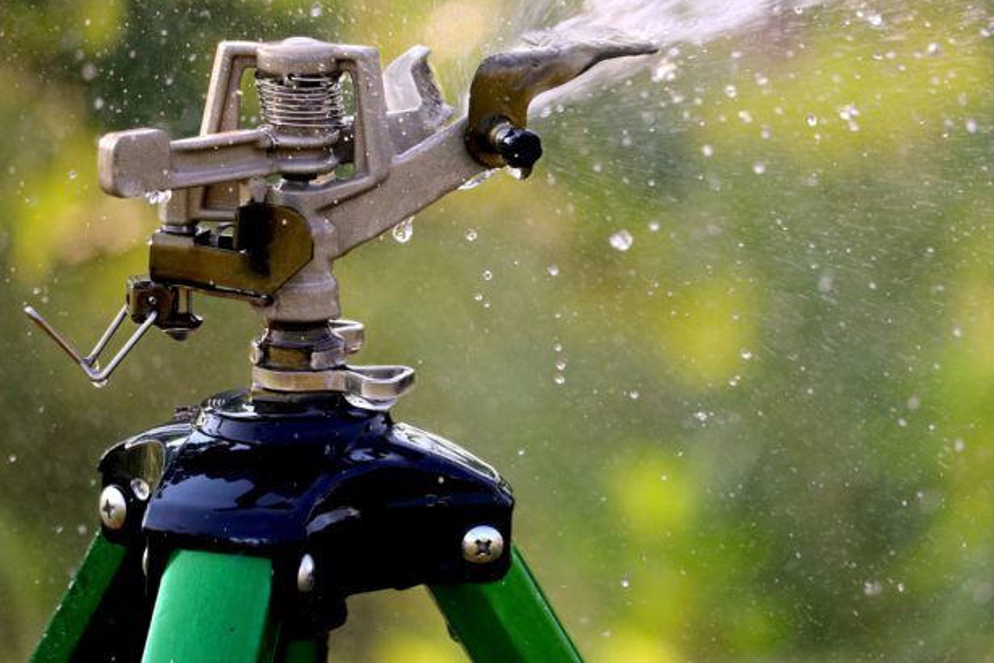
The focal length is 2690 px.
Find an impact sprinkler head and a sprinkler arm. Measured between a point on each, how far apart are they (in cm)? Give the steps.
Impact sprinkler head: pixel (312, 193), depth ≈ 57.9 cm
Sprinkler arm: pixel (467, 135), depth ≈ 59.1 cm
Offset across the image ≈ 3.5 cm
Depth offset = 59.1 - 57.9 = 1.2 cm
Straight-line distance = √(offset across the image² + depth offset²) = √(3.5² + 1.2²) = 3.7 cm
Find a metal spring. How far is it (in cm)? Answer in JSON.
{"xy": [301, 101], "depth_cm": 58.1}
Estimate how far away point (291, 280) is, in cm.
58.3
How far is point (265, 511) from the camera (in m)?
0.564
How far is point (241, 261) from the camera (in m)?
0.574
